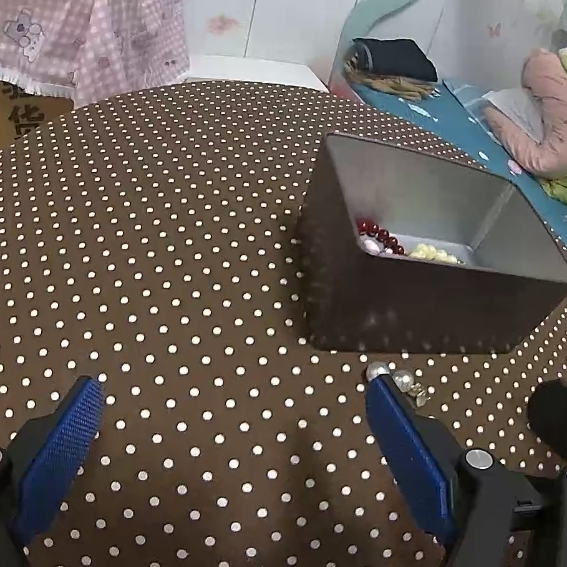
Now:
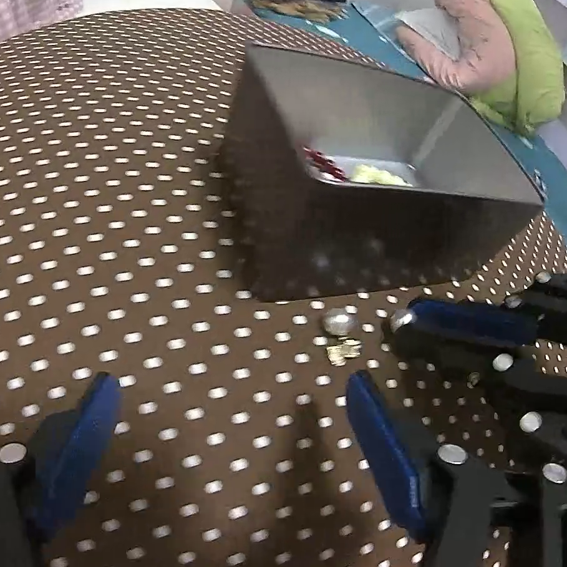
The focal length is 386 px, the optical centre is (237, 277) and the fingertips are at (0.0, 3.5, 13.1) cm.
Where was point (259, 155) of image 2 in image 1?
[327, 228]
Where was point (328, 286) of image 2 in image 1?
[375, 344]
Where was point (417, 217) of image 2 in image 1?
[459, 291]
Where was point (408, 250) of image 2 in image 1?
[450, 320]
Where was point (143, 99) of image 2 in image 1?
[238, 168]
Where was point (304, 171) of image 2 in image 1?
[357, 244]
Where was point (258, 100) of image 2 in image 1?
[331, 181]
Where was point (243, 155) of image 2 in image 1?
[315, 226]
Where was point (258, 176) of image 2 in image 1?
[325, 245]
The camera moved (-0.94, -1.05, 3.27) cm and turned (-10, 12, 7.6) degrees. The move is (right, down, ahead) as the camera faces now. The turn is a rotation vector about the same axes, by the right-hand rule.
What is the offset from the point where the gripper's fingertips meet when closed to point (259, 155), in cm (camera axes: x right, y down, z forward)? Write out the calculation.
Same point in image 1: (327, 228)
Lens distortion: small
With the camera's turn undone = (327, 228) rotated by (10, -12, -7.6) degrees = (235, 153)
Parallax in x = 235 - 259 = -24 px
Pixels from centre = 235 - 237 = -2 px
Depth = (focal length * move right - pixels from centre * move ahead) / parallax = (386 * (-0.94) - (-2) * 3.27) / (-24) = (-362.84 - (-6.54)) / (-24) = -356.3 / (-24) = 14.8 cm
Right of the camera: about 0.9 cm
Down from the camera: about -4.9 cm
Offset = (right, down, depth) - fingertips = (0.9, -4.9, 14.8) - (0.0, 3.5, 13.1) = (0.9, -8.4, 1.7) cm
If I closed now, would that point be between the fingertips? no
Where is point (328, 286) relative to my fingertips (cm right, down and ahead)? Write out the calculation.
Same point in image 1: (375, 344)
Lens distortion: too large to triangulate
Depth: about 15.9 cm
Right of the camera = (x - centre x) * depth / focal length = (328 - 237) * 15.9 / 386 = 3.7 cm
Down from the camera = (y - centre y) * depth / focal length = (286 - 277) * 15.9 / 386 = 0.4 cm
Offset = (right, down, depth) - fingertips = (3.7, 0.4, 15.9) - (0.0, 3.5, 13.1) = (3.7, -3.1, 2.8) cm
If I closed now, would that point be between the fingertips? no
